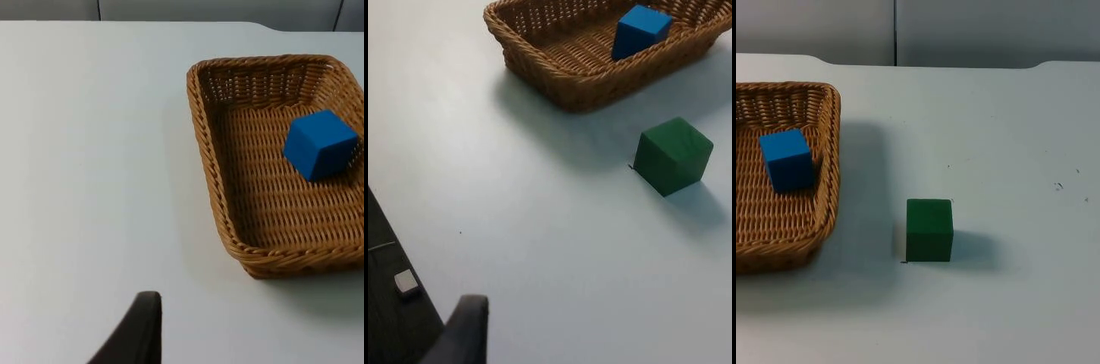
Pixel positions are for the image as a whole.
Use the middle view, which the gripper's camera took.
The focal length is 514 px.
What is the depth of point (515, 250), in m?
0.475
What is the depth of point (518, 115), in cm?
60.4
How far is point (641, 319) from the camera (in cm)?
43.2
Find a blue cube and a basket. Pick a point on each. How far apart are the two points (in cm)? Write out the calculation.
Blue cube: pixel (641, 32), depth ≈ 61.1 cm
Basket: pixel (531, 61), depth ≈ 57.2 cm
Gap in the image plane ≈ 13.8 cm
Depth gap = 61.1 - 57.2 = 3.9 cm
Straight-line distance = √(gap in the image plane² + depth gap²) = √(13.8² + 3.9²) = 14.3 cm
